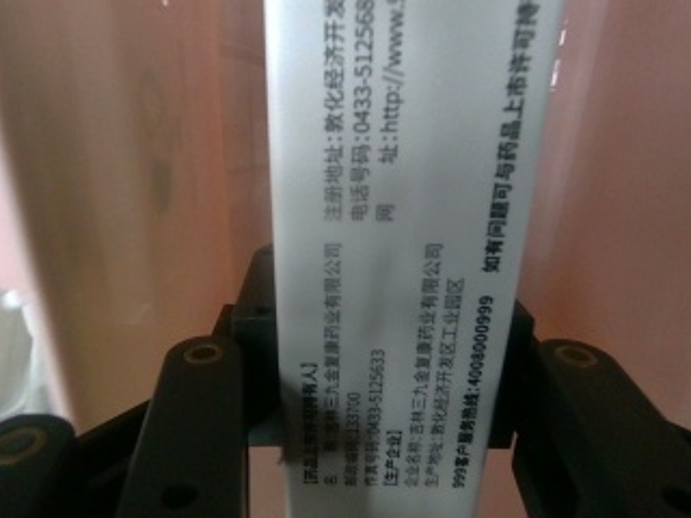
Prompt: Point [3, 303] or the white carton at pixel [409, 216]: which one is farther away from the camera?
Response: Probably point [3, 303].

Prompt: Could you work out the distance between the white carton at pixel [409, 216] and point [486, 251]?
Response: Somewhere around 1.2 cm.

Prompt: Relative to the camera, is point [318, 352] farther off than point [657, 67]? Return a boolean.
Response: false

